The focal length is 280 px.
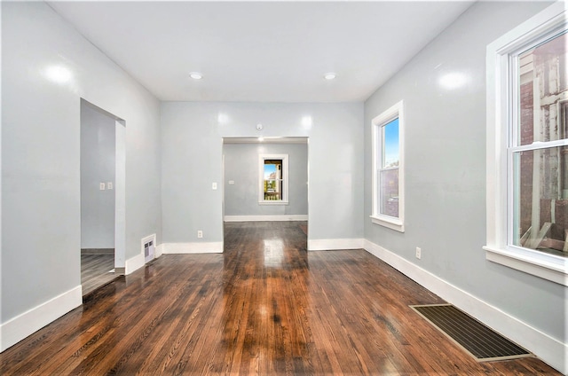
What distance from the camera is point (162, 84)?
397 cm

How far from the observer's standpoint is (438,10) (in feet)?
7.76

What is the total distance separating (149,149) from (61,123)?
6.22 ft

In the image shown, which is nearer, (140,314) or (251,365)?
(251,365)

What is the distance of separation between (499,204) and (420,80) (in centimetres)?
168

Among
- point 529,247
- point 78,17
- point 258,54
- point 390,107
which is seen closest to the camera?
point 529,247

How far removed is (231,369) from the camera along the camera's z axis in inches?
66.0

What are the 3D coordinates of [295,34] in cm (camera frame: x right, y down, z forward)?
(11, -147, 269)

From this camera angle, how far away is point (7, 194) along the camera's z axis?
1914 millimetres

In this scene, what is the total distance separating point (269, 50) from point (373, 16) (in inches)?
42.8

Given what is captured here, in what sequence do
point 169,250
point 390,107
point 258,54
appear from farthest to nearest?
point 169,250, point 390,107, point 258,54

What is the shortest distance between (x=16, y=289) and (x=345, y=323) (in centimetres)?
241

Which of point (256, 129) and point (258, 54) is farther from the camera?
point (256, 129)

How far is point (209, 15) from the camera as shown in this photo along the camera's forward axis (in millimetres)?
2391

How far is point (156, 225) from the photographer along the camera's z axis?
4.52 metres

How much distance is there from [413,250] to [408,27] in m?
2.36

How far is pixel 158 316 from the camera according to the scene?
2.40 m

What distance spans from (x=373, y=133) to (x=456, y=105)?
1993 millimetres

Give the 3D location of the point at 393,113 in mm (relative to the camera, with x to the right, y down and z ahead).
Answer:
(1486, -1005, 3818)

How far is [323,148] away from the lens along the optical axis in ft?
16.1

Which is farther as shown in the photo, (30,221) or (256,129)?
(256,129)

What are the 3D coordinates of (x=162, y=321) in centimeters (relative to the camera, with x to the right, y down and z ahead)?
(-99, 109, 230)

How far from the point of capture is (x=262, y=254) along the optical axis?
4711mm
